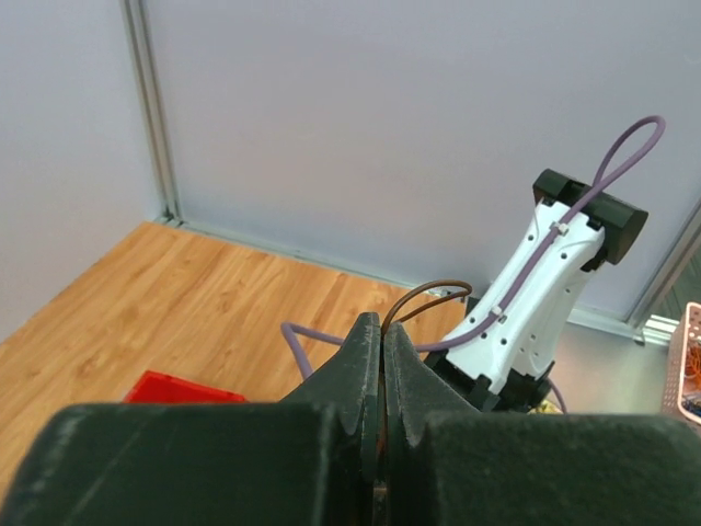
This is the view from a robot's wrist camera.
Of the spot at pixel x=392, y=264 and the spot at pixel x=356, y=80, the one sitting further away is the spot at pixel x=392, y=264.
The depth of the spot at pixel x=611, y=275 exceeds that of the spot at pixel x=24, y=76 by 159 mm.
The real-world distance between the spot at pixel x=700, y=267 and the spot at pixel x=376, y=354 is approximately 3056 mm.
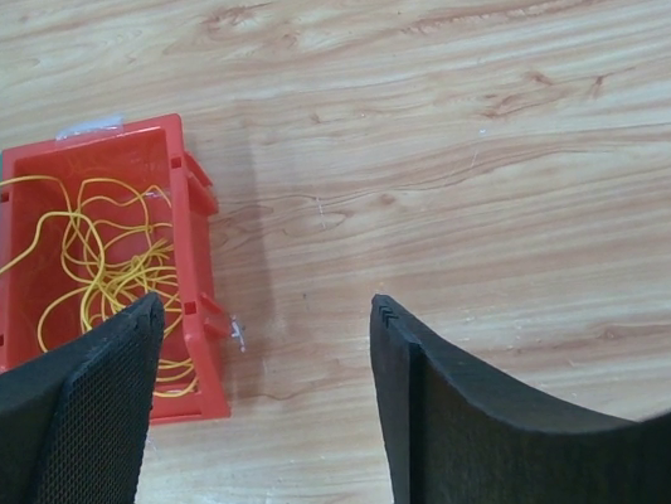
Of the spot at pixel x=275, y=425 and the spot at pixel x=393, y=387, the one sitting further away is the spot at pixel x=275, y=425.
The depth of the spot at pixel x=500, y=353 exceeds that of the spot at pixel x=91, y=411 by 253 mm.
The real-world distance between the spot at pixel x=500, y=353 and the spot at pixel x=275, y=425 is approximately 146 mm.
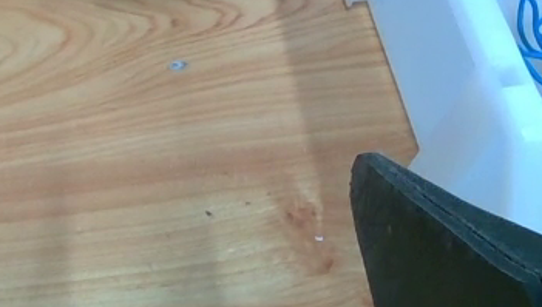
Of the spot at pixel x=482, y=111 and the spot at pixel x=250, y=144, the one sitting further away is the spot at pixel x=250, y=144.
The real-world distance between the spot at pixel x=250, y=144 and the spot at pixel x=434, y=68 is approximately 69 mm.
